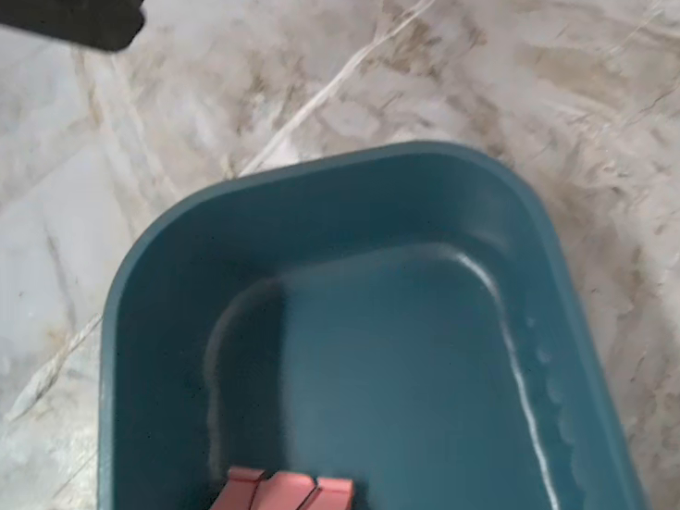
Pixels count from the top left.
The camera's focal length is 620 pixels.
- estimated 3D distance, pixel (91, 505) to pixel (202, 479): 50 mm
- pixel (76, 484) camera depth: 283 mm
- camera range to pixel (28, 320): 319 mm
